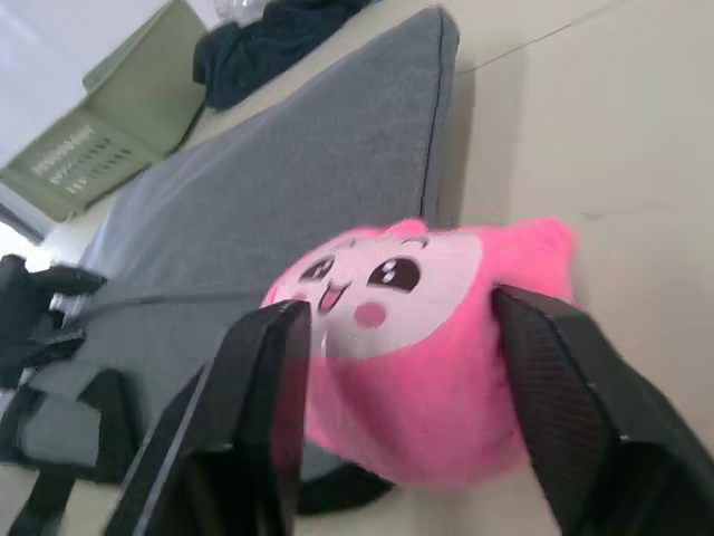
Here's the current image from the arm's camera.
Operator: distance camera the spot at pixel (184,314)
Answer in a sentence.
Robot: Along the camera's viewing axis, the spot at pixel (184,314) is 23.2 cm out.
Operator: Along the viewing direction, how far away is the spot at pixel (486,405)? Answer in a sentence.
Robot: The distance from the camera to the spot at pixel (486,405) is 8.8 cm.
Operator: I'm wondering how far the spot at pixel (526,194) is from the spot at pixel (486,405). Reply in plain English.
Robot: Straight-line distance, the spot at pixel (486,405) to the spot at pixel (526,194): 11.7 cm.
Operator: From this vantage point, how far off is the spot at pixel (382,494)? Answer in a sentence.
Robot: Seen from the camera, the spot at pixel (382,494) lies at a depth of 13.5 cm.
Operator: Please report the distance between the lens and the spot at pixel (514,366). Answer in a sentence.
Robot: The spot at pixel (514,366) is at a depth of 8.5 cm.
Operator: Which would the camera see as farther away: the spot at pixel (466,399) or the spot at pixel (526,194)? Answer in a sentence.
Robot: As for the spot at pixel (466,399) and the spot at pixel (526,194), the farther away is the spot at pixel (526,194).
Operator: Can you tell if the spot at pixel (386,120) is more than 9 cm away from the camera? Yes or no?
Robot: yes
